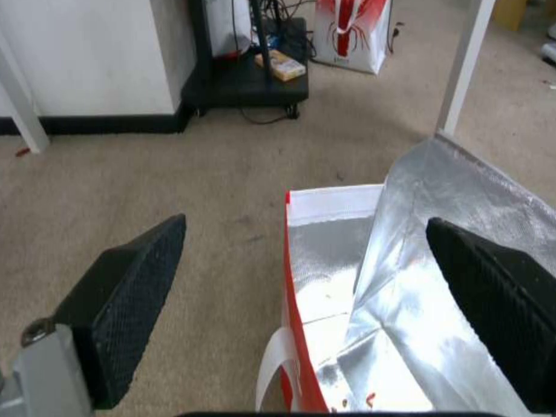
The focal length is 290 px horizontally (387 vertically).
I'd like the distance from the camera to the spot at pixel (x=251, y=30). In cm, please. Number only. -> 100.8
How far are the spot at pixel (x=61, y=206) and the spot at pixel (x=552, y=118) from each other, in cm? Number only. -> 140.8
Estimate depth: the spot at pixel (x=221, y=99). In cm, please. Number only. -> 93.0
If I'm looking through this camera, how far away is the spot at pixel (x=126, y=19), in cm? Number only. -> 77.2
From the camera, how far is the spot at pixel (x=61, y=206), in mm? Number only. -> 730
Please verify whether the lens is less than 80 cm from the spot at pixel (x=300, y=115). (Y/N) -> N
